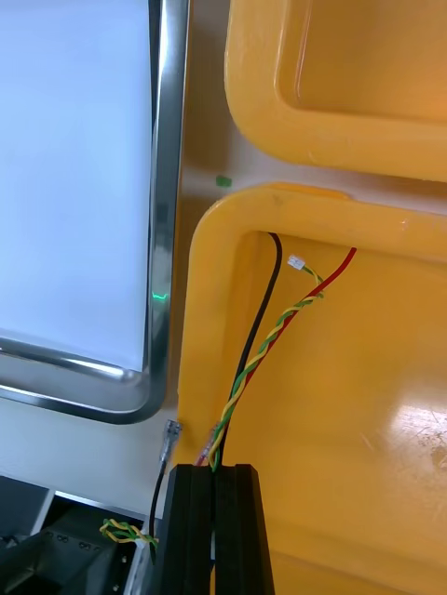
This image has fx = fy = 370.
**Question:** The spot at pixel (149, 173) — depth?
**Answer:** Depth: 19.0 centimetres.

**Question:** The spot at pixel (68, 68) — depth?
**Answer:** Depth: 17.7 centimetres.

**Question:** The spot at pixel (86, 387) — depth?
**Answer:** Depth: 23.9 centimetres.

